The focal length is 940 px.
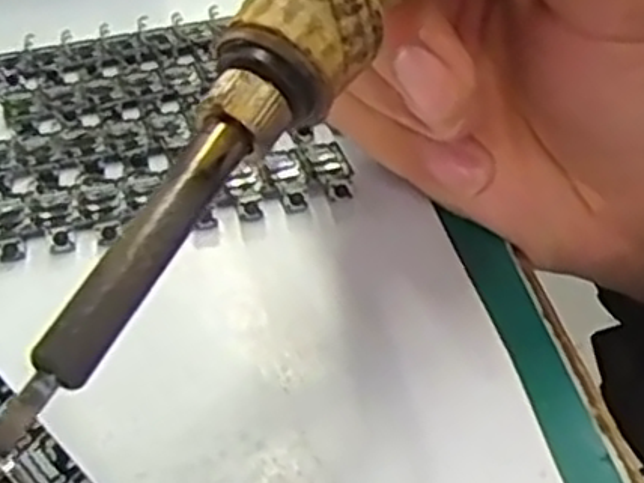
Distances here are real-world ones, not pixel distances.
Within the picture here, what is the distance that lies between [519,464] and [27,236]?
12.0 centimetres

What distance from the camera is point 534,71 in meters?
0.188

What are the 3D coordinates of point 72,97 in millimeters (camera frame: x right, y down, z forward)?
(-70, -41, 262)

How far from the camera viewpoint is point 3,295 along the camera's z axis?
0.682 feet

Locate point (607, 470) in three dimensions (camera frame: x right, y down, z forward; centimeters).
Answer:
(5.3, 4.2, 18.0)

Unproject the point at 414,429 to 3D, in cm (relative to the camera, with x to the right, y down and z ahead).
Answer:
(1.8, 3.5, 18.1)

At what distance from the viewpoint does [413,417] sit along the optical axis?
18.3cm

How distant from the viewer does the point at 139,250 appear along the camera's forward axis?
12.9 centimetres

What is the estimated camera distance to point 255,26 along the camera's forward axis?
0.456 feet

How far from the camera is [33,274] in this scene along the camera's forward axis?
0.214 m

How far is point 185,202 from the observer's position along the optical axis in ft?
0.439

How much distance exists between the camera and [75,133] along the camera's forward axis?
9.87 inches

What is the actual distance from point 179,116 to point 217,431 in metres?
0.103

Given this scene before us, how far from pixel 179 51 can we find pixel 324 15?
146 millimetres

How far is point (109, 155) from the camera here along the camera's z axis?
0.243m
